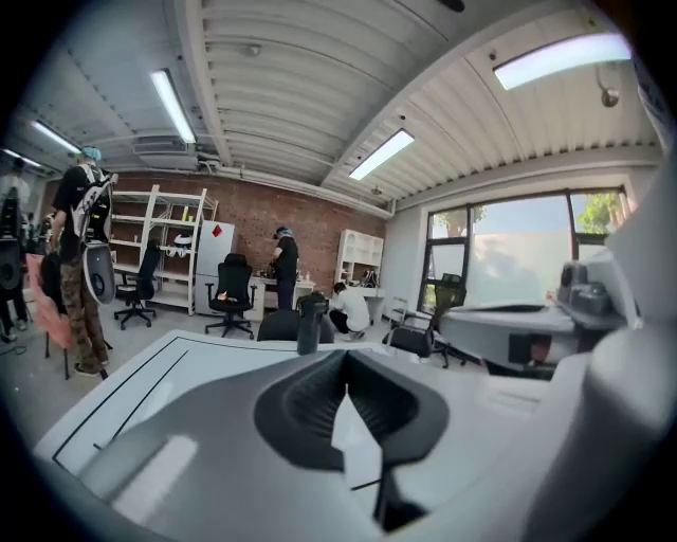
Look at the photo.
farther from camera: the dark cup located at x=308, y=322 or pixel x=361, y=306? pixel x=361, y=306
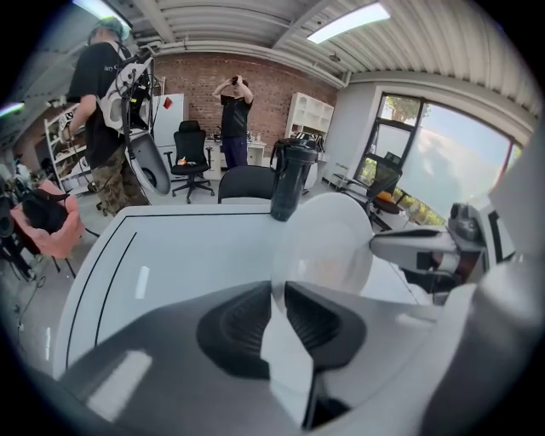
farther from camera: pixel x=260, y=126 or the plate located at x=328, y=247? pixel x=260, y=126
